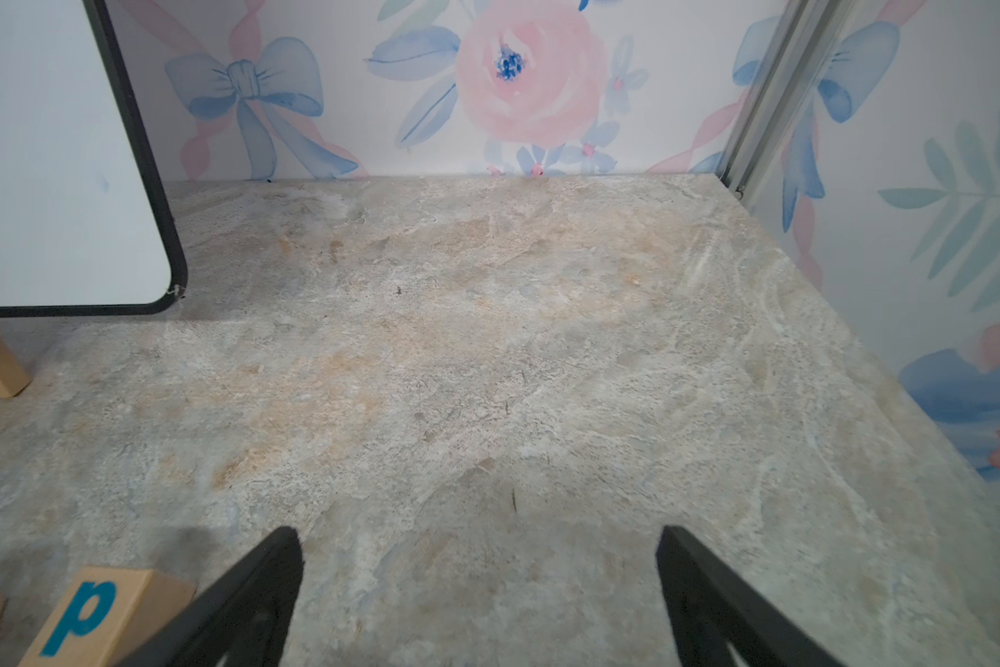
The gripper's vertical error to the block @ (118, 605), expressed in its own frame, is 2 in down.
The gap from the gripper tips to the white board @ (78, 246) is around 9 in.
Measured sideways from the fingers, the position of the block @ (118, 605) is 5 in to the left.
